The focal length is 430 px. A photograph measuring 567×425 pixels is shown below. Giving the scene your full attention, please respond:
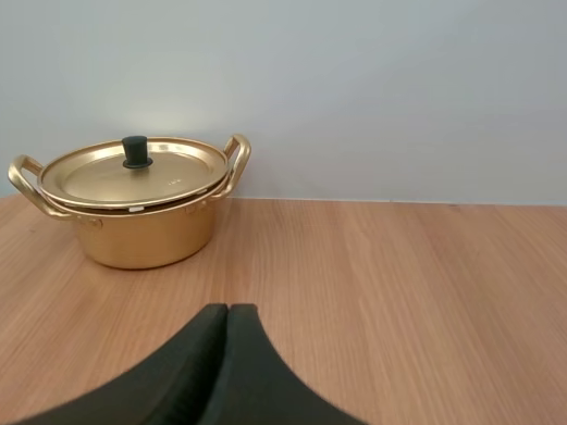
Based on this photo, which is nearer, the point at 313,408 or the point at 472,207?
the point at 313,408

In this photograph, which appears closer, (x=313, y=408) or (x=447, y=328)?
(x=313, y=408)

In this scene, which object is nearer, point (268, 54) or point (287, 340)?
point (287, 340)

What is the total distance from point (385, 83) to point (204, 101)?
0.194 meters

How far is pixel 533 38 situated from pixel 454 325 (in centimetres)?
30.1

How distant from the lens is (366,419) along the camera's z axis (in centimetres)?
25.3

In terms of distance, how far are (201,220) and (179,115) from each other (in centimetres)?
14.4

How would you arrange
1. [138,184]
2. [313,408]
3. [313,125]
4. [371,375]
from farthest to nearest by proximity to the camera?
[313,125] → [138,184] → [371,375] → [313,408]

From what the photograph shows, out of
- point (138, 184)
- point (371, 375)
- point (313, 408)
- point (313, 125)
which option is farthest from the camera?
point (313, 125)

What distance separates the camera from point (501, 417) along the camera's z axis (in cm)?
25.6

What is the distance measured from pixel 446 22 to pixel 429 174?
16.6 centimetres

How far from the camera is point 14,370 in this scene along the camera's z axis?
0.921 feet

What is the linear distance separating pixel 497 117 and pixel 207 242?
1.116ft

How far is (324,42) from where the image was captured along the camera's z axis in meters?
0.423

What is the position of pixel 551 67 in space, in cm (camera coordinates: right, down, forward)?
(27.5, -14.9, 43.6)

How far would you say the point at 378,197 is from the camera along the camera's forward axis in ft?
1.689

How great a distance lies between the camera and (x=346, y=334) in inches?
12.42

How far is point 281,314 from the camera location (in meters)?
0.333

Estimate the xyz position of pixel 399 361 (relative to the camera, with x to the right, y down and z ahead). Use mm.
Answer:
(80, 103, 293)

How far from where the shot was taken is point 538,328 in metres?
0.322

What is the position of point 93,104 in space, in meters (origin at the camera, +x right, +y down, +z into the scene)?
(-0.209, -0.118, 0.459)

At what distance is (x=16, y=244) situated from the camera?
416mm

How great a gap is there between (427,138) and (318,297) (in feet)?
0.778
